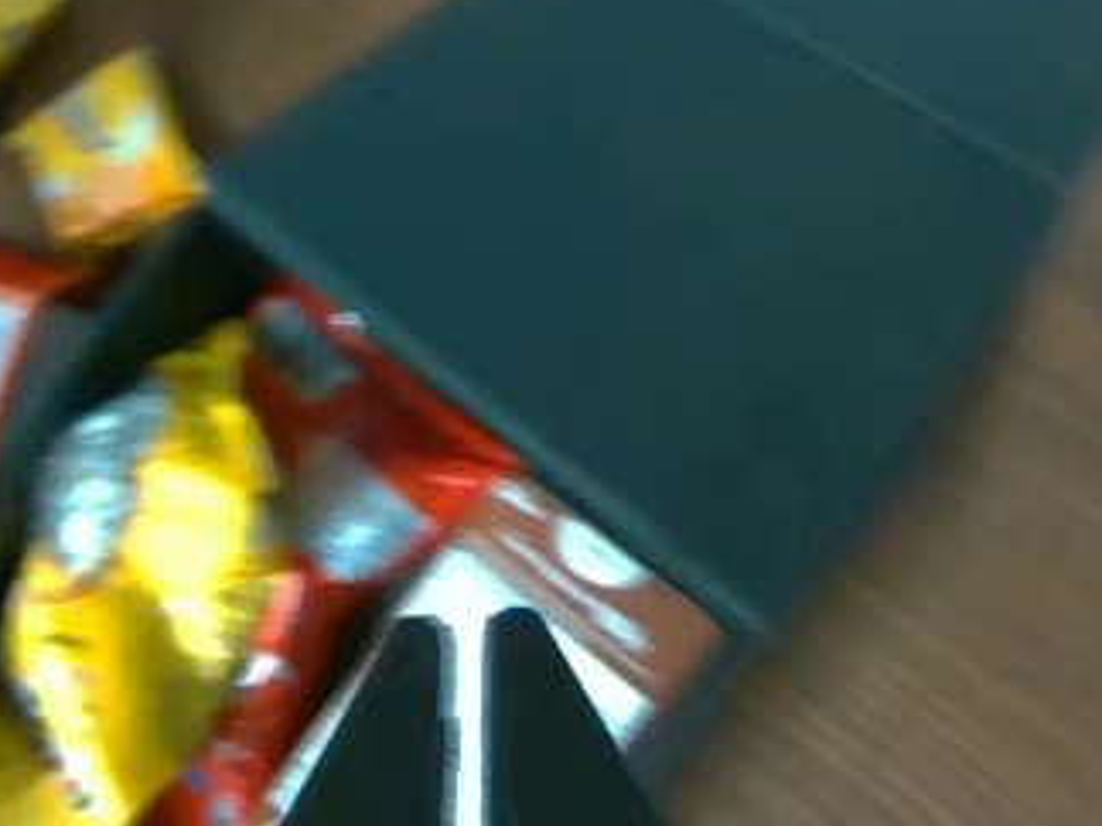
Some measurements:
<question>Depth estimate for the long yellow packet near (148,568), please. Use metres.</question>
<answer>About 0.314 m from the camera.</answer>
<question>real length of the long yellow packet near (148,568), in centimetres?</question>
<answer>Maybe 14.7 cm.</answer>
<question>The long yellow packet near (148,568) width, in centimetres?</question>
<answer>Approximately 6.9 cm.</answer>
